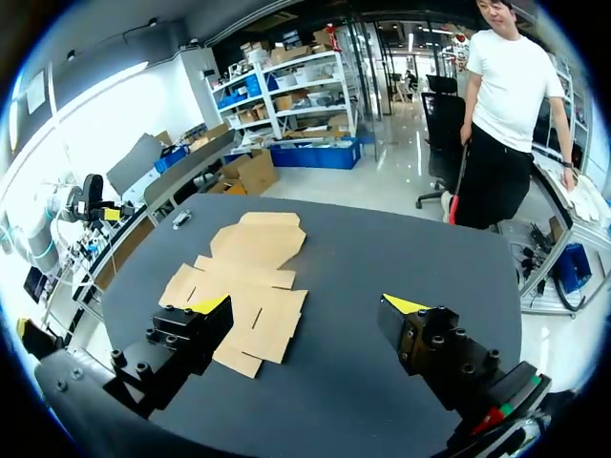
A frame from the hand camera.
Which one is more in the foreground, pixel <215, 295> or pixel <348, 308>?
pixel <348, 308>
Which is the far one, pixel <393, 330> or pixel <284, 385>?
pixel <284, 385>
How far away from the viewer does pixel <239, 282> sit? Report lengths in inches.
16
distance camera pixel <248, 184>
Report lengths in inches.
79
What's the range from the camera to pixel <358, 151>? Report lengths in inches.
88
